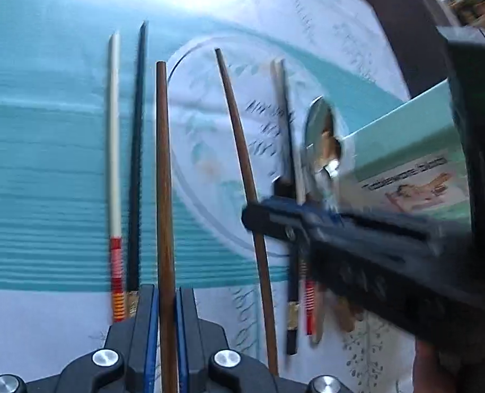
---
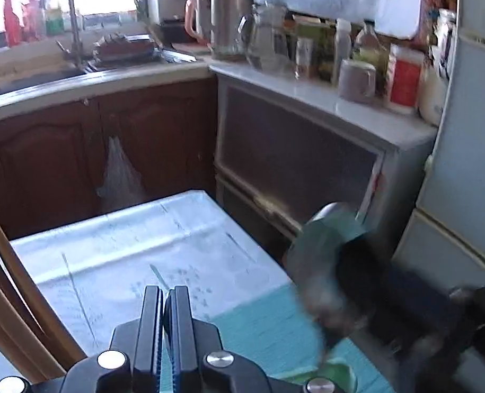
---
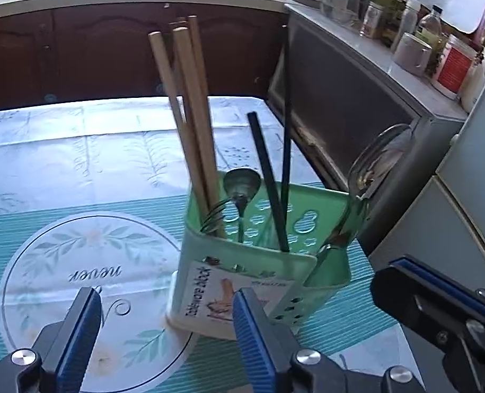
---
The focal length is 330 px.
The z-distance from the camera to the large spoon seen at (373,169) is 17.2 cm.
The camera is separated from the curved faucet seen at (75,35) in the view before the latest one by 91.3 cm.
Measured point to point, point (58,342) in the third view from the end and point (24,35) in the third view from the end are 20.4 cm apart.
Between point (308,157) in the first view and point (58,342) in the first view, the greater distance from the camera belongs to point (308,157) in the first view.
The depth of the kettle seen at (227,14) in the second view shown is 86.8 cm.
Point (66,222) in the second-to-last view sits 80.5 cm from the camera.
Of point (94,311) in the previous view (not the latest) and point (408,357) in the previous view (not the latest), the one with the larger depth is point (94,311) in the previous view (not the latest).
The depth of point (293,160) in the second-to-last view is 72.9 cm.
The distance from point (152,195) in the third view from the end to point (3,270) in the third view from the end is 10.0 cm.
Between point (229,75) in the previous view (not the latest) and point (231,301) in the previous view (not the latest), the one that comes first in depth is point (231,301) in the previous view (not the latest).
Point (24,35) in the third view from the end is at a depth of 16.8 cm.
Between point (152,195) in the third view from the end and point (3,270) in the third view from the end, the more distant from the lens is point (152,195) in the third view from the end.
